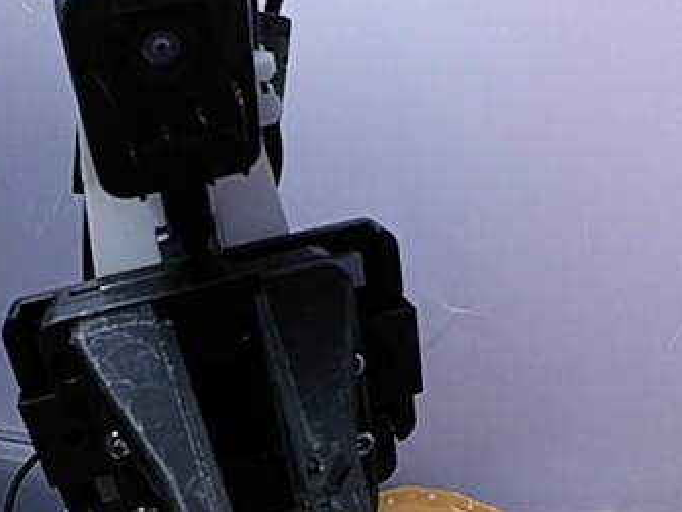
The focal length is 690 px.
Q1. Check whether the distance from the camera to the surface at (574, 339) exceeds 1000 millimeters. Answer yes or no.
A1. no

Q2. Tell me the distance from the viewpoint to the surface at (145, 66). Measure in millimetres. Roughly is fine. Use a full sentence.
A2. The surface at (145, 66) lies at roughly 123 millimeters from the camera.

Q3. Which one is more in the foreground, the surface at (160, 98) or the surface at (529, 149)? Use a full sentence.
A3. Between the surface at (529, 149) and the surface at (160, 98), the nearer to the camera turns out to be the surface at (160, 98).

